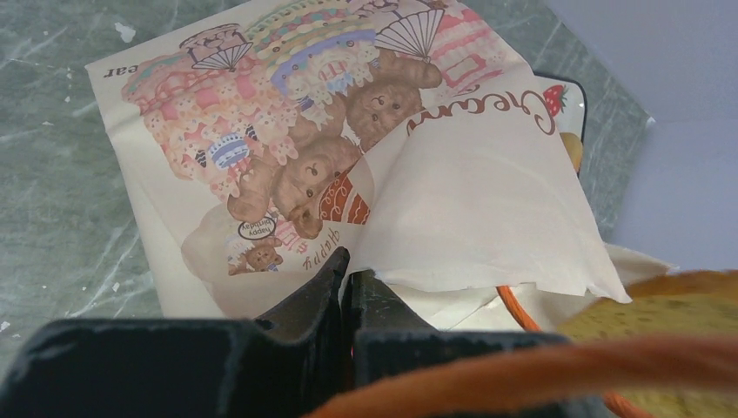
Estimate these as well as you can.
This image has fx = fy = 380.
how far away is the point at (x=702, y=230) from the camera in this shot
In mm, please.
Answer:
630
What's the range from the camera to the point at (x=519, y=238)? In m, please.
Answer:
0.144
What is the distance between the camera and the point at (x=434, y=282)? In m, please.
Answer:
0.131
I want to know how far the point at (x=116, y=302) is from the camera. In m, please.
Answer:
0.291
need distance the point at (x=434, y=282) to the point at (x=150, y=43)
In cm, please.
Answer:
26.7
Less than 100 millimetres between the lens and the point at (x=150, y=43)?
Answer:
no
